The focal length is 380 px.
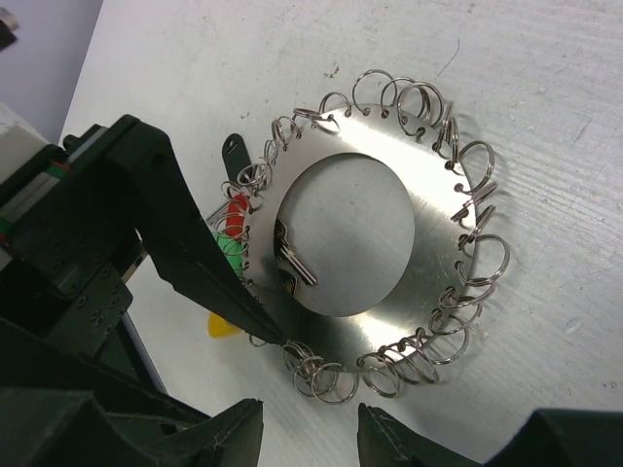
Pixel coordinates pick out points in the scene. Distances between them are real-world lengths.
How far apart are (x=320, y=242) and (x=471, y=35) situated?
12.0 centimetres

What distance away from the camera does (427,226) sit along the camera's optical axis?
0.556 ft

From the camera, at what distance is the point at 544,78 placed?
14.4 cm

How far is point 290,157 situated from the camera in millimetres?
232

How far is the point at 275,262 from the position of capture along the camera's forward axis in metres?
0.224

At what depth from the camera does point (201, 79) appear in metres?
0.312

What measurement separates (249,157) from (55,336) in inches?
6.14

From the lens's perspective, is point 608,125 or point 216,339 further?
point 216,339

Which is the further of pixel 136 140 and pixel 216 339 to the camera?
pixel 216 339

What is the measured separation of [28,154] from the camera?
0.387ft

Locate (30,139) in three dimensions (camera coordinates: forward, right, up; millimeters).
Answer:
(119, -87, 29)

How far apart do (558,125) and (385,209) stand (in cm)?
7.7

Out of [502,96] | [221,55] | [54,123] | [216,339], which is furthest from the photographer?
[54,123]

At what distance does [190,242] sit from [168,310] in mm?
179

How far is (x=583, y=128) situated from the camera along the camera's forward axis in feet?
0.440

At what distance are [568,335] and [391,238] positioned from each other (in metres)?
0.078

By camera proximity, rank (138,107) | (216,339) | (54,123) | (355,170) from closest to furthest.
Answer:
1. (355,170)
2. (216,339)
3. (138,107)
4. (54,123)

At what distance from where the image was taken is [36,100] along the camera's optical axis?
1.865ft

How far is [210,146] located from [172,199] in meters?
0.158

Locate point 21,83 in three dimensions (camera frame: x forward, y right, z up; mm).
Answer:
(548, -416, 216)

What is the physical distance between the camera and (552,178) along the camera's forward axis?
0.457ft

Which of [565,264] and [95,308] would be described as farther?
[95,308]

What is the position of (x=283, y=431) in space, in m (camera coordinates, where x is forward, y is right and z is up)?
(0.214, -0.015, -0.112)
